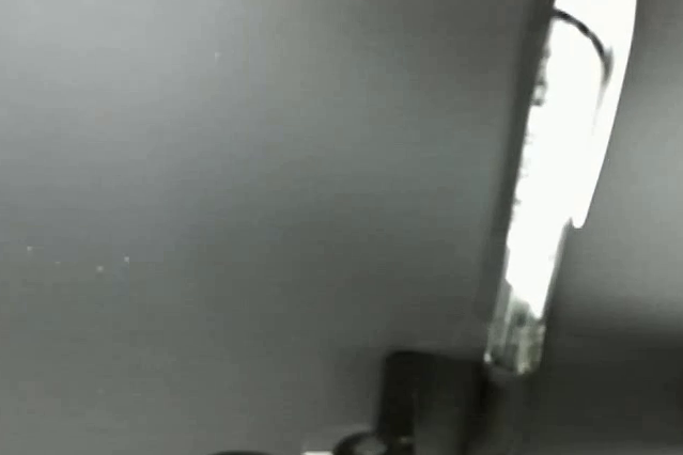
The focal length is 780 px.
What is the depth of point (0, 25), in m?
0.15
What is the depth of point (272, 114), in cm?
15.3
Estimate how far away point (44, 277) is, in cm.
16.8
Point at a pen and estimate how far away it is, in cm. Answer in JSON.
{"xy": [578, 83], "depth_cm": 14.3}
